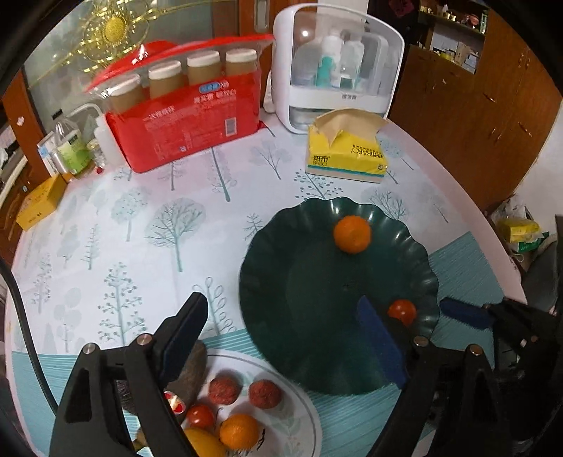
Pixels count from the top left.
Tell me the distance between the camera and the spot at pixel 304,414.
In camera coordinates, the spot at pixel 304,414 has a depth of 16.3 centimeters.
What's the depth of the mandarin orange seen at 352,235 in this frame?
The mandarin orange seen at 352,235 lies at roughly 24.6 centimeters from the camera.
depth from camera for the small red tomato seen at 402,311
From where the picture was taken, the small red tomato seen at 402,311 is about 19.5 centimeters away.
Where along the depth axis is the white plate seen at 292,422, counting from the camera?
The depth of the white plate seen at 292,422 is 15.8 centimeters.
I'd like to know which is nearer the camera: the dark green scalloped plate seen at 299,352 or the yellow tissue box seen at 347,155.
Out of the dark green scalloped plate seen at 299,352 and the yellow tissue box seen at 347,155, closest to the camera is the dark green scalloped plate.
